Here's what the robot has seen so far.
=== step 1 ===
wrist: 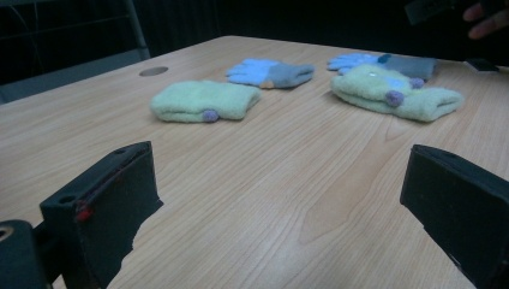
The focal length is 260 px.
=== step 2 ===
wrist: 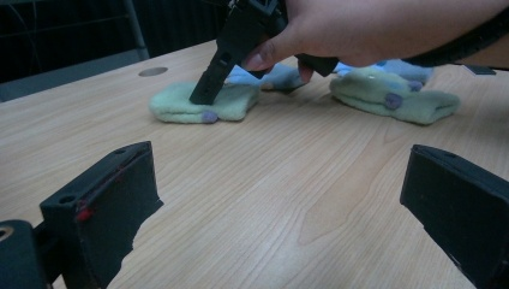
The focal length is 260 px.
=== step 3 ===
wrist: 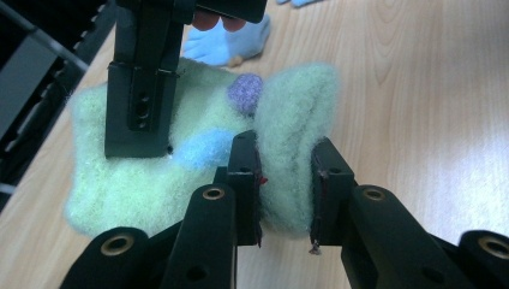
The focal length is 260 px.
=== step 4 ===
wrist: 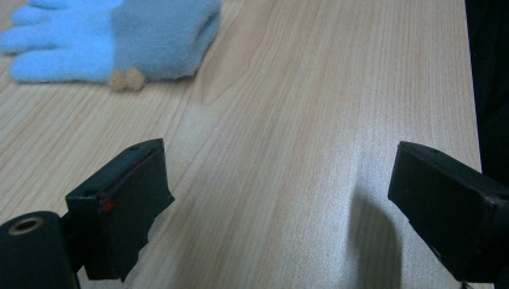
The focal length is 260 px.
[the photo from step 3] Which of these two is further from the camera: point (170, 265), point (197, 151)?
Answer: The farther one is point (197, 151).
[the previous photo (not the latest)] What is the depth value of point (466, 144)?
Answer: Roughly 192 millimetres.
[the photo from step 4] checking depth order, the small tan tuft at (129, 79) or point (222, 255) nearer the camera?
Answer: Point (222, 255) is closer to the camera.
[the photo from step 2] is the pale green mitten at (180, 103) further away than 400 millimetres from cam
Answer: No
